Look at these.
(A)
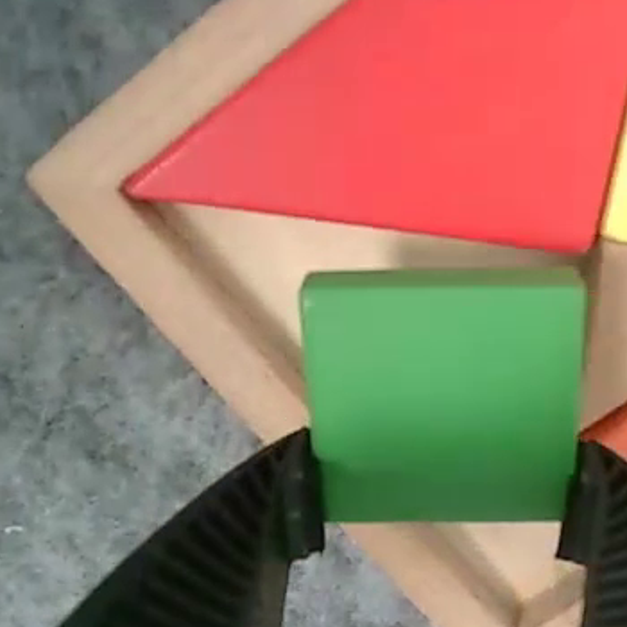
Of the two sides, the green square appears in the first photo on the right.
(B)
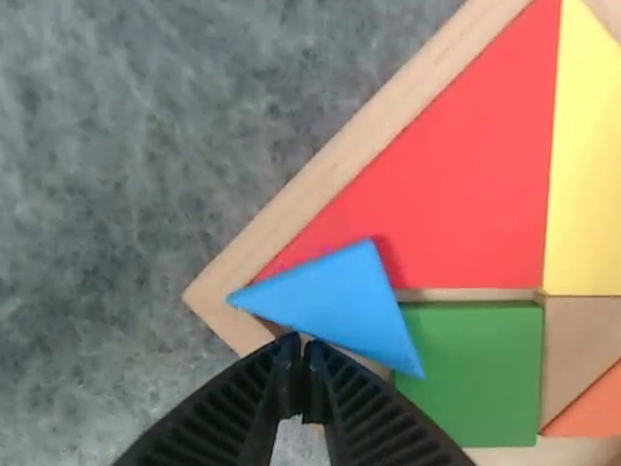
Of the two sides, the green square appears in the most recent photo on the right.
